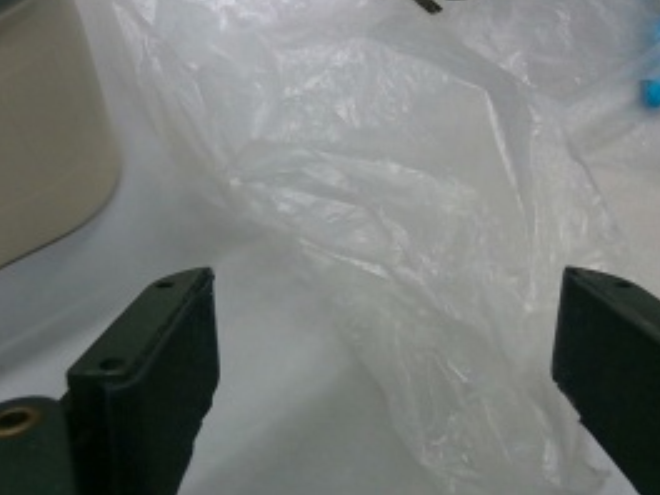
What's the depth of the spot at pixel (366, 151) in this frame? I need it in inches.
7.4 inches.
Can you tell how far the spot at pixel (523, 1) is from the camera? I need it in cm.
24.5 centimetres.
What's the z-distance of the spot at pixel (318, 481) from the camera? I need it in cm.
13.0 centimetres.
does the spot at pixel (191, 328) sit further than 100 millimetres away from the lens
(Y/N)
N.
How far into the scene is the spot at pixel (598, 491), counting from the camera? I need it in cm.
13.0 centimetres.
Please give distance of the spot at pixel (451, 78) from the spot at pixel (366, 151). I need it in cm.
4.5 centimetres.
